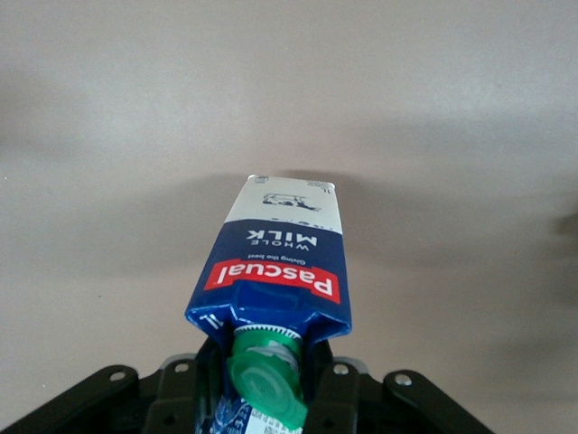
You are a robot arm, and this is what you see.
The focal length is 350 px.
Is the gap between the camera and the milk at <284, 244> smaller than 100 millimeters? no
Is the gap between the camera and the point at <69, 162> smaller than 200 millimeters? no
Is the gap between the camera and the green cap at <265, 385> smaller than 80 millimeters? no
Is the gap between the camera and the point at <86, 390> smaller than 73 millimeters? no
Is the gap between the camera and the point at <489, 193> smaller than 200 millimeters? no
Is the gap between the camera and the point at <475, 372> smaller than 1100 millimeters? yes
Give the 3D distance separating the green cap at <265, 385> and the milk at <284, 244>. In millimetres, please. Number only. 68
Tell me the distance from the viewpoint to the point at <154, 151>. In millimetres, please. Number only. 364
